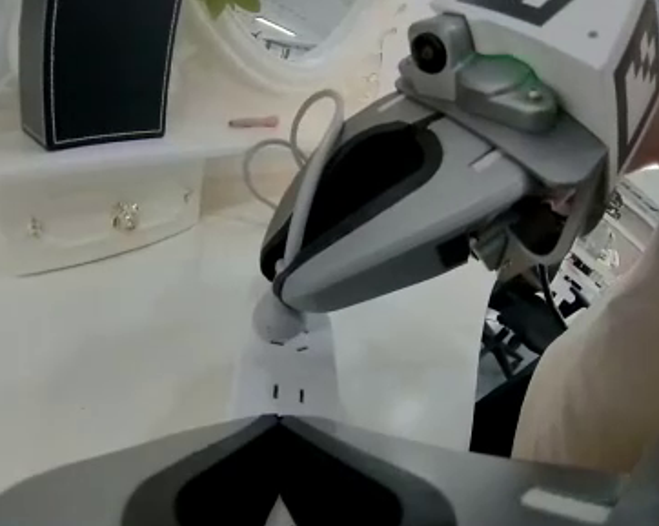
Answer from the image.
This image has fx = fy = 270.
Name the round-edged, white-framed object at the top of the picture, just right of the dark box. A mirror
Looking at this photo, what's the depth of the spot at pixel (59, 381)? 0.104 m or so.
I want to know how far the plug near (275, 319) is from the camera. Its depth is about 0.127 m.
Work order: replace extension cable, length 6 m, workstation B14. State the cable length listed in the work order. 6 m
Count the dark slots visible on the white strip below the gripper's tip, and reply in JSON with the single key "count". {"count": 4}
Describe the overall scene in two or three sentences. A grey and black gripper device reaches over a glossy white tabletop, with a looping pale cable beside its tip. Behind it are a black box-like object, a curved white-framed mirror and a white drawer front with a shiny ornate knob. Part of a person's arm or light-coloured clothing shows at the right.
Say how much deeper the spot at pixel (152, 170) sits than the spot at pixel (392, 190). The spot at pixel (152, 170) is 0.069 m farther back.
